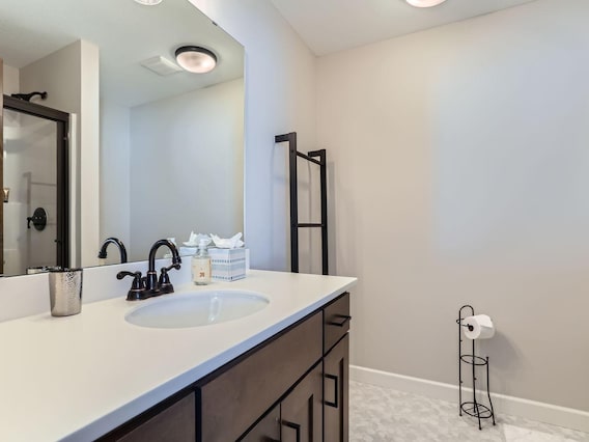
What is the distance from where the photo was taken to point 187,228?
1367 mm

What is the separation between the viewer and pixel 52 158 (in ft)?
2.92

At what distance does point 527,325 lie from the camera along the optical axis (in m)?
1.87

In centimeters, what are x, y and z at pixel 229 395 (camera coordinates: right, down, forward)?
(-12, 33, 63)

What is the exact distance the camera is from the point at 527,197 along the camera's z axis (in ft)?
6.12

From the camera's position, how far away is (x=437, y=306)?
2.08 meters

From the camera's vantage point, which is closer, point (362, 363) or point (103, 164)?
point (103, 164)

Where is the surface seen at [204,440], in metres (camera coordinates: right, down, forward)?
(-0.15, 0.37, 0.57)

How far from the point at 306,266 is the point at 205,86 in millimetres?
1344

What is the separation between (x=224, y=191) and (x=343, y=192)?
104 centimetres

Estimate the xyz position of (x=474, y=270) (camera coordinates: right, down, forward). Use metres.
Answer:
(1.05, 0.29, 1.99)

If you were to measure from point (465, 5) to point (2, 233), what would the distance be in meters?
2.31

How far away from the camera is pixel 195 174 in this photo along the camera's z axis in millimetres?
1398

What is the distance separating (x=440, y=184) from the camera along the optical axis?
2060mm

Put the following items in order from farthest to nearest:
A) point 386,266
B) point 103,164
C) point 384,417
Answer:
point 386,266, point 384,417, point 103,164

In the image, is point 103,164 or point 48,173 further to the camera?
point 103,164

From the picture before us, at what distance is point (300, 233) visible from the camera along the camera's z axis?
7.45ft

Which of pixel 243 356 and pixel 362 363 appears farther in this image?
pixel 362 363

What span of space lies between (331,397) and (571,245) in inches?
60.6

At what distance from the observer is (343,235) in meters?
2.34

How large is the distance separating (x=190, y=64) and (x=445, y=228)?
1645 mm

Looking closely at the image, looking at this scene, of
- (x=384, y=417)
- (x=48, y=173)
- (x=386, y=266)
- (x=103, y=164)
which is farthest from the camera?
(x=386, y=266)

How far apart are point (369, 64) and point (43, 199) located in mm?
2067
